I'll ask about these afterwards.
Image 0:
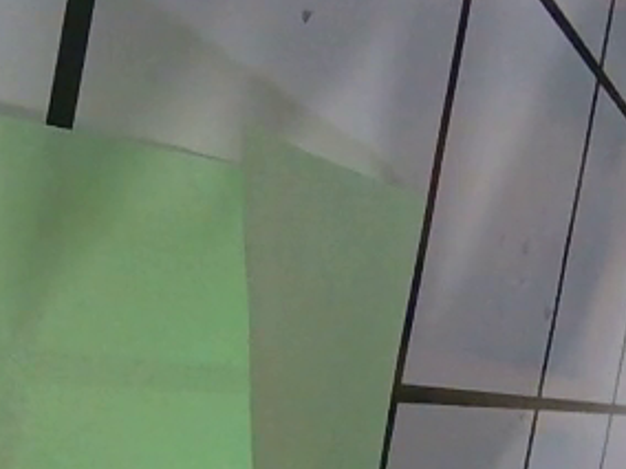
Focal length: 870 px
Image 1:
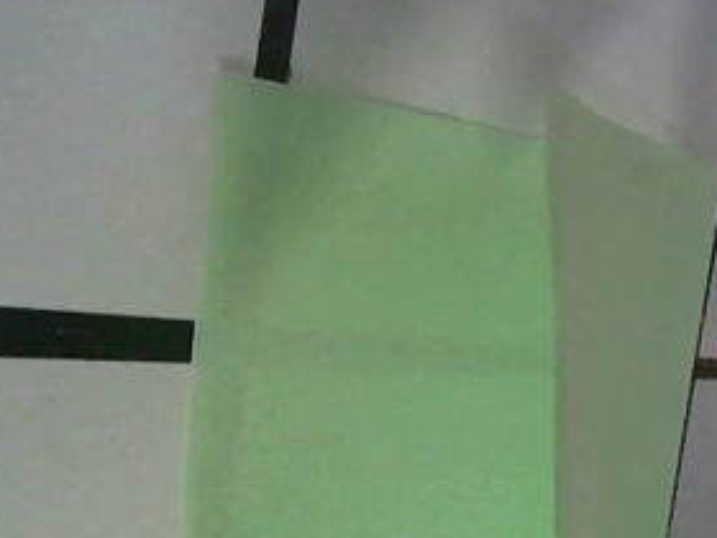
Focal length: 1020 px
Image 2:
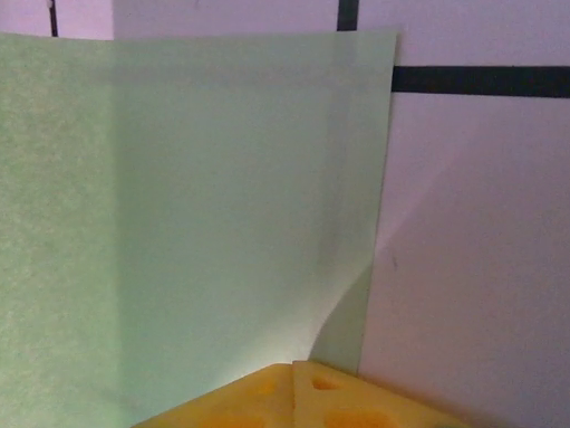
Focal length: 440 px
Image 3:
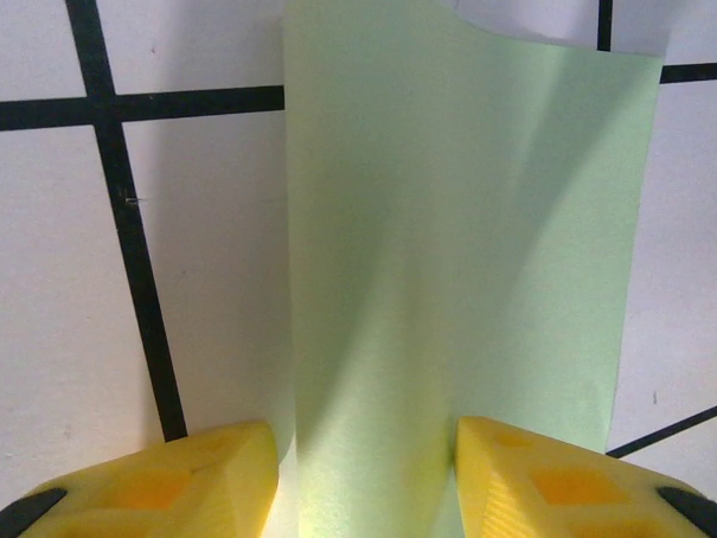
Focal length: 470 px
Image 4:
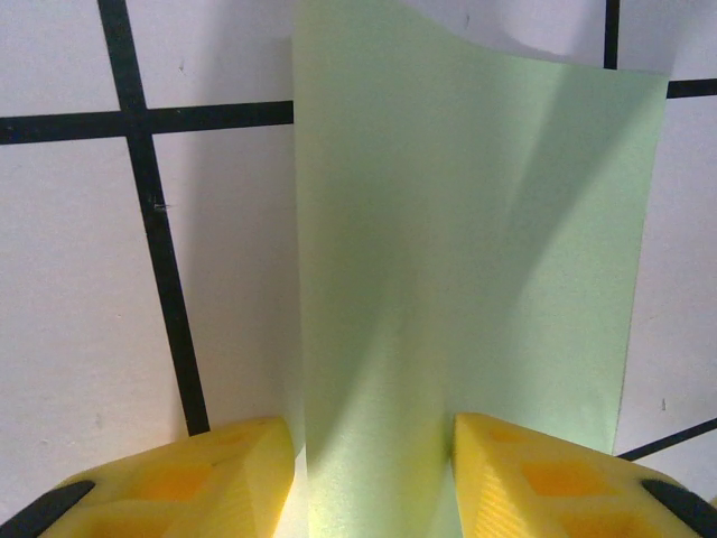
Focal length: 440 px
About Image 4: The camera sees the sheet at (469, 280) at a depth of 9.6 centimetres.
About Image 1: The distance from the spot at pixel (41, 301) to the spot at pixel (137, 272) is 0.9 centimetres.
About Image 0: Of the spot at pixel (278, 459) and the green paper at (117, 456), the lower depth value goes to the green paper at (117, 456).
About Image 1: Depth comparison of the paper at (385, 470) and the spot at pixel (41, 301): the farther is the paper at (385, 470).
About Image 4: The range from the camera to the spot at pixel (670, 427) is 13.2 centimetres.
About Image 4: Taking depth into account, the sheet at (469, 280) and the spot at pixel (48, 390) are 8.2 centimetres apart.
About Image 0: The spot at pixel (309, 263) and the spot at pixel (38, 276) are 5.7 centimetres apart.
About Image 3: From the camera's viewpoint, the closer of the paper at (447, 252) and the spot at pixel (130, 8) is the spot at pixel (130, 8).
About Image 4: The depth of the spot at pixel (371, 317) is 8.6 centimetres.
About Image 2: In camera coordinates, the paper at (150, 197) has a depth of 11.4 centimetres.
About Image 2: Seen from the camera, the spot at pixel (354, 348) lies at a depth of 8.3 centimetres.
